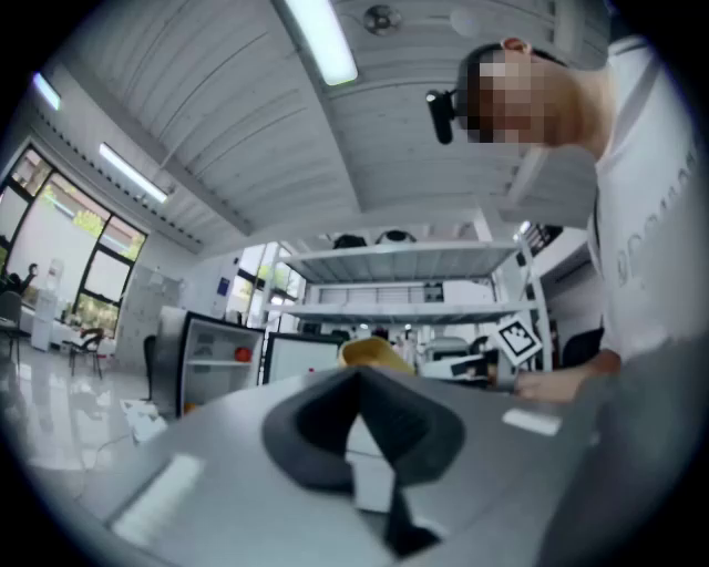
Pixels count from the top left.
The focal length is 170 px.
For this photo, is the fridge at (216, 356) or pixel (437, 183) closer to the camera? Answer in JSON. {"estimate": "fridge at (216, 356)"}
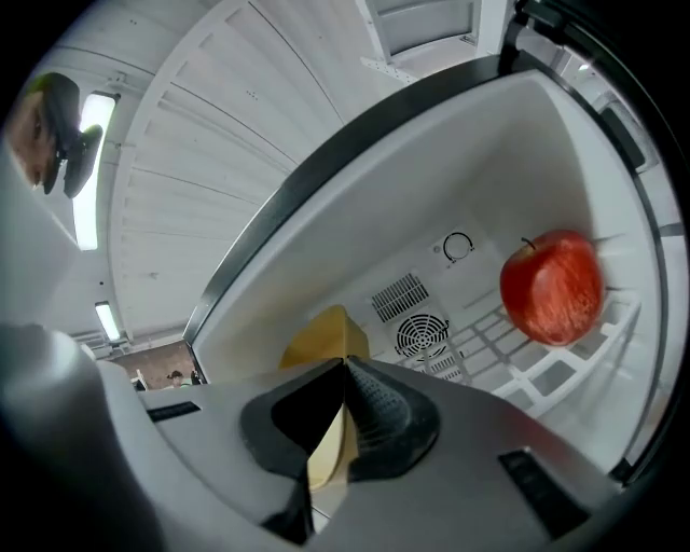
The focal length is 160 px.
For this photo, is pixel (416, 345) or pixel (201, 283) closer to the camera? Answer in JSON. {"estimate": "pixel (416, 345)"}
